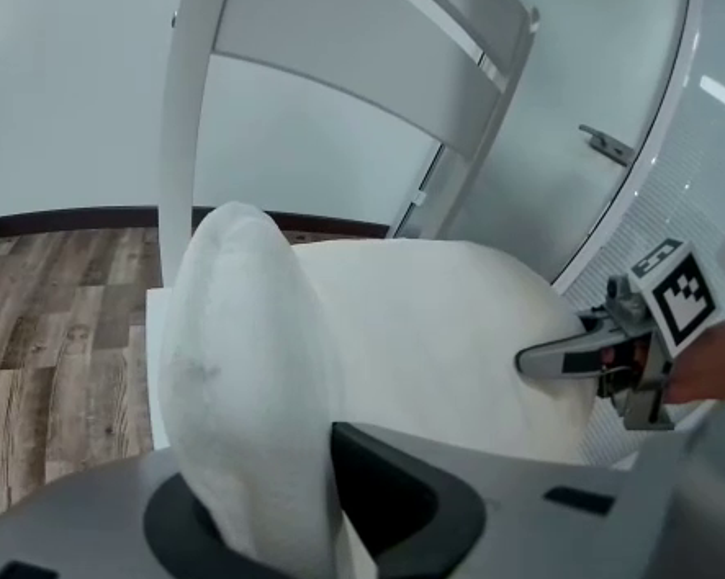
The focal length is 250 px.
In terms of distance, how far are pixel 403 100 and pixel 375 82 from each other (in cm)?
3.8

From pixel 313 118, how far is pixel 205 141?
0.488 meters

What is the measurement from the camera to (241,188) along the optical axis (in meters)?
1.031

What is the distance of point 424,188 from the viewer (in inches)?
61.32

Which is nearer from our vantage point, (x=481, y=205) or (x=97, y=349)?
(x=97, y=349)

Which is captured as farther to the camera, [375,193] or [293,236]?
[375,193]

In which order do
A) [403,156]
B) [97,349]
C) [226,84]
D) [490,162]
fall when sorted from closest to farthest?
1. [97,349]
2. [226,84]
3. [490,162]
4. [403,156]

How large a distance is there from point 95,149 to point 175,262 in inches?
41.65

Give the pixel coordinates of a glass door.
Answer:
(635, 115)

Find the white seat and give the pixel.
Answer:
(157, 360)

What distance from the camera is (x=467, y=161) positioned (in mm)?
320

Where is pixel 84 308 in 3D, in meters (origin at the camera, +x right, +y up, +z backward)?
(-0.841, -0.049, -0.462)

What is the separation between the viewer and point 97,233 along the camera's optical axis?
68.5 cm

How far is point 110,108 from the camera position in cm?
49.2

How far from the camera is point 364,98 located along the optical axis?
7.57 inches

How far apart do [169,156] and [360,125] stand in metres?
1.254

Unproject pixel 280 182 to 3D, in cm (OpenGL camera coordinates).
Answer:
(-38.4, 53.6, -111.9)

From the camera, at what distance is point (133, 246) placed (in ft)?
2.408

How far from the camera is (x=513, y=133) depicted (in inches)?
43.17
